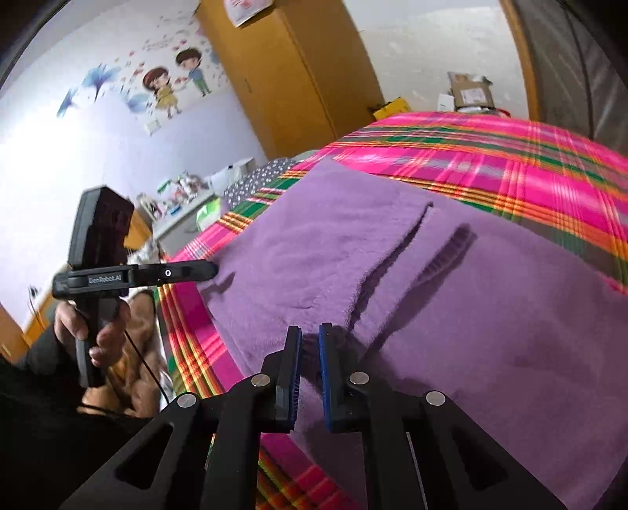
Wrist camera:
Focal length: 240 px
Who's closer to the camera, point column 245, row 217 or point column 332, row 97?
point column 245, row 217
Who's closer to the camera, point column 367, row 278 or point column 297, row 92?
point column 367, row 278
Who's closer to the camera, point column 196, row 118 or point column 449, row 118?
point column 449, row 118
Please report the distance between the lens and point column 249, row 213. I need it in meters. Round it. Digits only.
0.35
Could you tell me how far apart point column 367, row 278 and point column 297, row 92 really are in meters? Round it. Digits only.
1.29
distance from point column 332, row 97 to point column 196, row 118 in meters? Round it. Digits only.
0.98
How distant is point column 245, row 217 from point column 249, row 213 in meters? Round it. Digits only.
0.01
